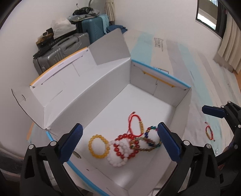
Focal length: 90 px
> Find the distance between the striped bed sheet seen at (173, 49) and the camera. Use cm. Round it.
About 69 centimeters.
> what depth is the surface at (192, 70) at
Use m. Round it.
About 0.52 meters.
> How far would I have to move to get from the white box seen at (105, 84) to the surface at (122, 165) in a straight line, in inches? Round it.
About 9 inches.
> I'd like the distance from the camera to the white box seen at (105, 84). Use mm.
About 263 millimeters.
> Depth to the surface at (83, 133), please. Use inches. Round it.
About 10 inches.
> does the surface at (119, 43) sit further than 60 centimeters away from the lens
No.
